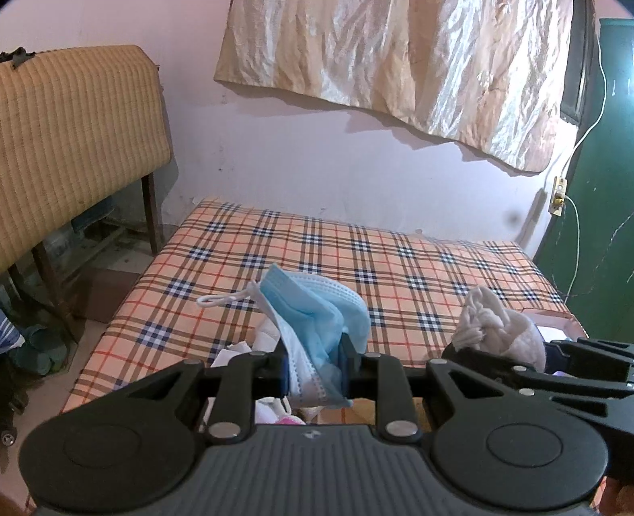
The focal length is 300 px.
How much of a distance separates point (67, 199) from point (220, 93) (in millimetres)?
646

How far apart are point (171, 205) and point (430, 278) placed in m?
1.078

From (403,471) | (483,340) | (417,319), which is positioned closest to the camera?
(403,471)

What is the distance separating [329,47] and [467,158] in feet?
2.092

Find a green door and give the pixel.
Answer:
(601, 207)

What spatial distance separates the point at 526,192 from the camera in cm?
102.4

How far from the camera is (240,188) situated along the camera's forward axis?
111.7 centimetres

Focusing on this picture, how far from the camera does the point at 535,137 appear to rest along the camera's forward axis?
0.878m

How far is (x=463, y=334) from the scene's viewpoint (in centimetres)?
15.8

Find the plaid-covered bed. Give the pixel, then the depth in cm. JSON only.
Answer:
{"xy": [356, 254], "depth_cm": 57.7}

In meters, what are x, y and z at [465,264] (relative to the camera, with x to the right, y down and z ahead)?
(0.333, 0.011, 0.611)

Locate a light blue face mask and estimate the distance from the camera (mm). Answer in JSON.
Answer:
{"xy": [316, 311], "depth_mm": 134}

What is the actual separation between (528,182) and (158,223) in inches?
61.27

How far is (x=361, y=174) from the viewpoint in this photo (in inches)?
41.81

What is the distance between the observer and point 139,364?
0.297 m

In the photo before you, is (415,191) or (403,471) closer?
(403,471)

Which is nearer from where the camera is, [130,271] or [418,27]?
[418,27]

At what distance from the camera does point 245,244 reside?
0.551 meters

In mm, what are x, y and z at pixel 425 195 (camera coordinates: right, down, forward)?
(418, -242, 1085)

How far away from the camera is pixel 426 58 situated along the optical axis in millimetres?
777
